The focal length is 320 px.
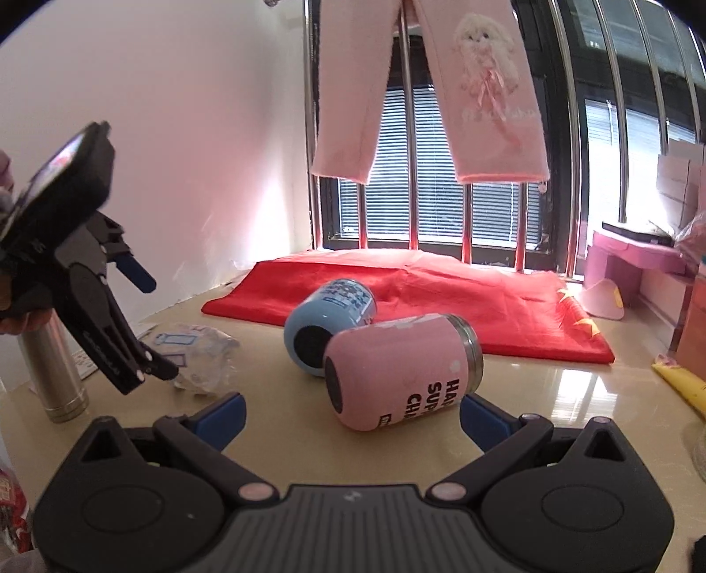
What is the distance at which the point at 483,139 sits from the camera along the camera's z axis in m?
0.55

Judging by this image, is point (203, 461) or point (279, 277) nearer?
point (203, 461)

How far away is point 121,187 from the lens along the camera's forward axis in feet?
1.46

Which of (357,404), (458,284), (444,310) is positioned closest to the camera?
(357,404)

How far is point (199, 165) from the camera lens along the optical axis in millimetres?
612

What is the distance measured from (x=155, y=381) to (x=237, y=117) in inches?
26.72

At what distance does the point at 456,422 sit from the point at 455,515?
0.23m

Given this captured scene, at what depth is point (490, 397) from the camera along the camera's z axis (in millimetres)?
290

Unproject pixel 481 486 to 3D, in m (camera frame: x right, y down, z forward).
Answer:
(0.026, 0.034, 0.057)

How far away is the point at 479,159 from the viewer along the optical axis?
56.9cm

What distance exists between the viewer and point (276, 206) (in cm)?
89.9

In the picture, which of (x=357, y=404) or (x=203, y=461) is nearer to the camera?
(x=203, y=461)

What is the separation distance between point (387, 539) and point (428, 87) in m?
0.86

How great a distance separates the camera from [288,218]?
0.96 m

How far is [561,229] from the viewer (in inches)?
26.58

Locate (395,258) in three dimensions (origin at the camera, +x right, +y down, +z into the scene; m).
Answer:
(0.087, -0.123, 0.668)

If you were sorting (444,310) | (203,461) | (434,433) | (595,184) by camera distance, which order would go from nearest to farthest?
(203,461), (434,433), (444,310), (595,184)

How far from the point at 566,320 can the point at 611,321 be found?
0.11 meters

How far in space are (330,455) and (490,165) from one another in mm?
598

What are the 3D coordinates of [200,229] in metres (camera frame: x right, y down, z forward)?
(-0.340, -0.198, 0.655)

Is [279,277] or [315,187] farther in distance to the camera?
[315,187]

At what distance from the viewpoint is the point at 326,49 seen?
594 mm

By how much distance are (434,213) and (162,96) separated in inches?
27.08
